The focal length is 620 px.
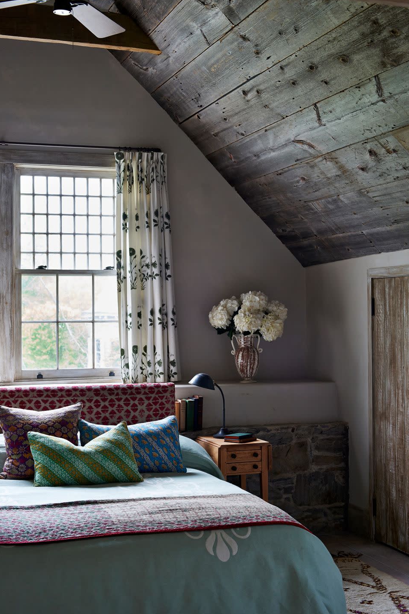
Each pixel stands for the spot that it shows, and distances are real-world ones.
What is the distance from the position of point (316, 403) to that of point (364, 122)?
229 centimetres

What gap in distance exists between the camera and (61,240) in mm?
4841

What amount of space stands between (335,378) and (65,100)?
9.96ft

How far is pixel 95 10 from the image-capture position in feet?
9.85

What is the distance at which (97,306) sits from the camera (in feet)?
16.1

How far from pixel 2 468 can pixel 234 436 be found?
1.52 metres

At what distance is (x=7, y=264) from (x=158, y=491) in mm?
2279

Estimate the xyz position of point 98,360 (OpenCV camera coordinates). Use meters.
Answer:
(-0.83, 0.42, 4.87)

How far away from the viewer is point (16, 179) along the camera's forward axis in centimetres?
472

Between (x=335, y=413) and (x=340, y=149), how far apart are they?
7.05 feet

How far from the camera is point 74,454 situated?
3.37 metres

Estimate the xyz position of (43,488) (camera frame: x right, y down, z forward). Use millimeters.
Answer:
(-840, 946, 3234)

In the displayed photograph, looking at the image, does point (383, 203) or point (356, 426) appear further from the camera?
point (356, 426)

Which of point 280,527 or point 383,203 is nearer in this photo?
point 280,527

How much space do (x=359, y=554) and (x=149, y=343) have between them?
2088 mm

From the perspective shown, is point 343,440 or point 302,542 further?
point 343,440

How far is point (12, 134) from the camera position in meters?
4.65

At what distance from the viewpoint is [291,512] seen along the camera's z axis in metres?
4.68

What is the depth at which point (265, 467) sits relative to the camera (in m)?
4.25

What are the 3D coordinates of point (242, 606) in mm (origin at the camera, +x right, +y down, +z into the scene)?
(146, 1160, 2403)

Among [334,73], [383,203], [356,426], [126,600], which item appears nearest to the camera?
[126,600]

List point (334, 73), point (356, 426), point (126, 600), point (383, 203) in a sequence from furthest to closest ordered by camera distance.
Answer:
point (356, 426)
point (383, 203)
point (334, 73)
point (126, 600)

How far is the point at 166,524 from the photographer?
8.48 ft
